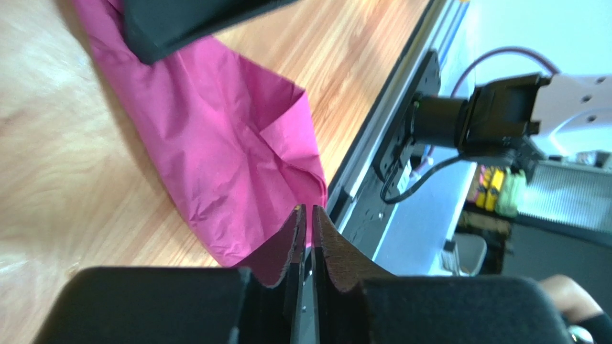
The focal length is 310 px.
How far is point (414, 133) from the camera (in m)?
0.382
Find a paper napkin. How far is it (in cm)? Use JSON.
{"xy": [216, 143], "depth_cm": 17.5}
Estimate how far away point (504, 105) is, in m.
0.304
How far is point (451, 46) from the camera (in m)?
0.488
